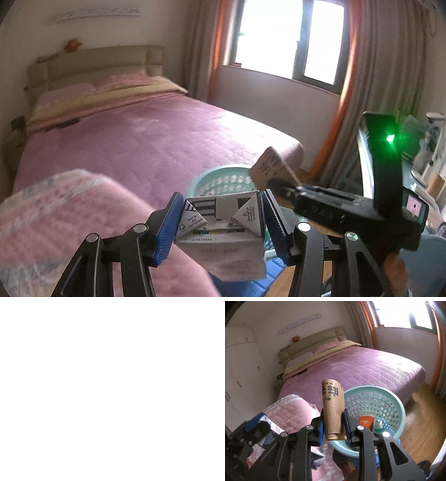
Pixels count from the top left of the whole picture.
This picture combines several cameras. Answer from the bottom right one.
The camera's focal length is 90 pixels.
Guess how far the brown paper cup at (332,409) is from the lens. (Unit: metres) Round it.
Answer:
0.10 m.
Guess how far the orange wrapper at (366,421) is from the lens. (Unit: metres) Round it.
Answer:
0.34 m.
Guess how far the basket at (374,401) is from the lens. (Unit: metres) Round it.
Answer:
0.34 m.
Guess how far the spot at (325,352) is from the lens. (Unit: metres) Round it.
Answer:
1.52 m.
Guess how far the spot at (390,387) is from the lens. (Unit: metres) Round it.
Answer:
0.51 m.
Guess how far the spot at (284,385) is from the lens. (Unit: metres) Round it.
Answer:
1.24 m.
